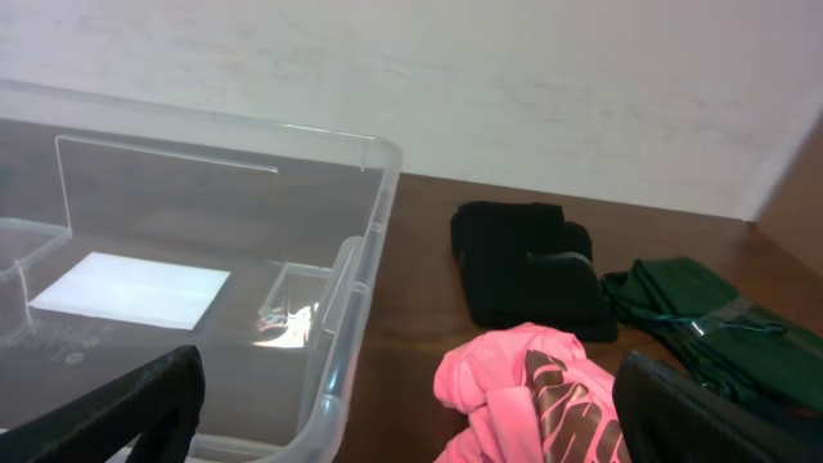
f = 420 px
gripper advance to level with the container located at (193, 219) - 27 cm
end effector line-up move for the pink garment located at (481, 387) - right by 4 cm, down by 12 cm
the black cloth located at (521, 250) sideways correction - right by 11 cm
the green garment located at (750, 354) ahead of fingertips along the tool axis - 17 cm
forward TCP travel left to the black cloth located at (521, 250) - 29 cm
forward gap from the gripper tips along the gripper's axis to the pink garment located at (481, 387) - 12 cm
the container offset from gripper (L/R) - left by 19 cm
the green garment located at (750, 354) L/R of the jaws - right
